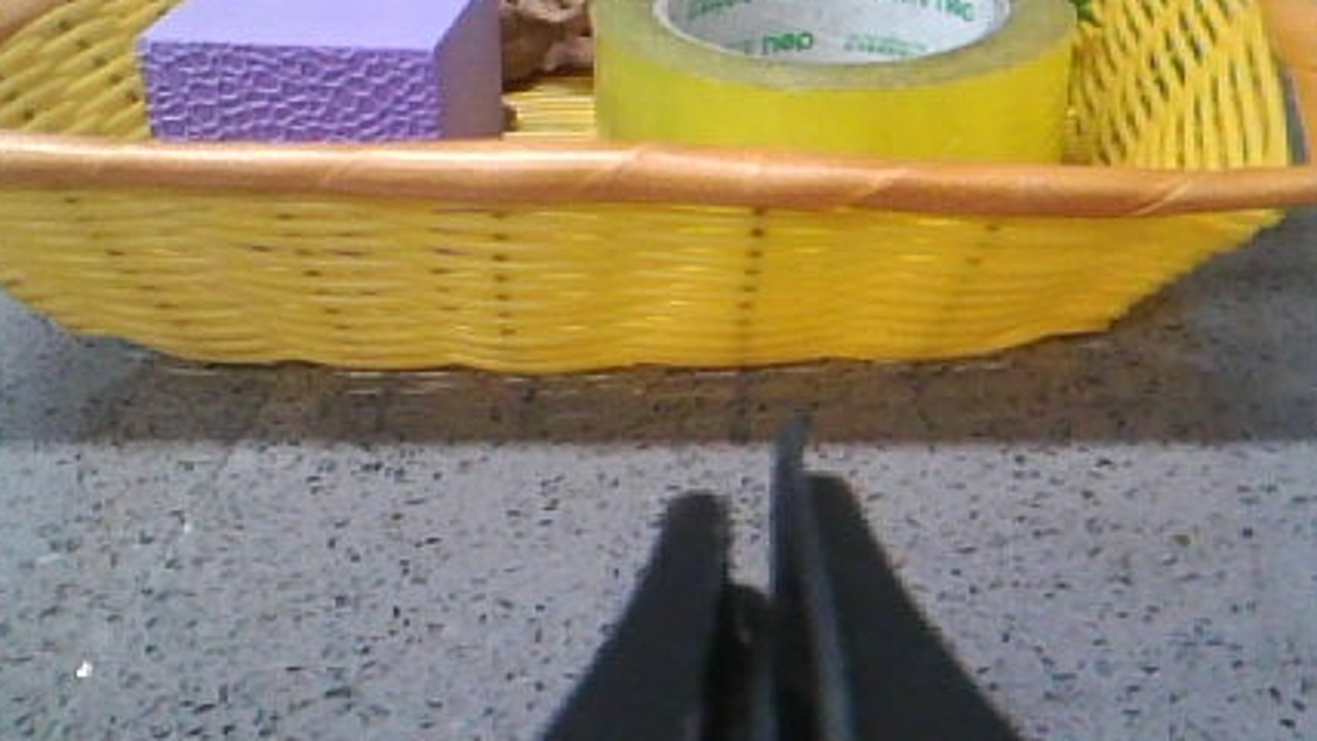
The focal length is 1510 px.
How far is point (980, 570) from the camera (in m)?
0.252
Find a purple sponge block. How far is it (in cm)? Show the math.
Position in the image: (296, 47)
Edge pixels: (140, 47), (500, 47)
Apparent size = 500 - 140 = 360 px
True size: about 7.8 cm
Distance = focal length * true size / apparent size = 1510 * 7.8 / 360 = 32.7 cm
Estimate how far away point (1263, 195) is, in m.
0.248
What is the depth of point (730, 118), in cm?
30.7
